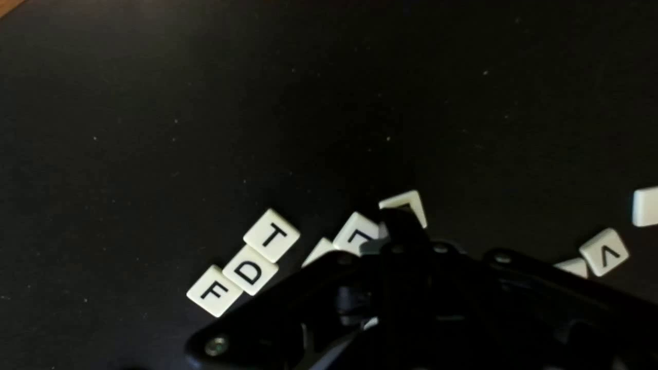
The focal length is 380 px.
How far off is the surface at [157, 145] from whoever took this picture?
16.0 centimetres
How far do you reckon the surface at [302, 81] is from the surface at [310, 24]?
2.3 centimetres
What's the 3D distance the surface at [180, 319] to the surface at [348, 231]?
9.1 centimetres
When you look at this picture and think about how far things are from the camera, which would you say is nearer, the surface at [572, 234] or the surface at [310, 24]?
the surface at [310, 24]
Depth reading at the surface at [180, 319]?
18.0 centimetres
Range to the surface at [302, 81]?
15.9 centimetres
Is the surface at [367, 36] less than 9 centimetres away from where the picture was taken? Write 1 for yes and 0 for no.
0
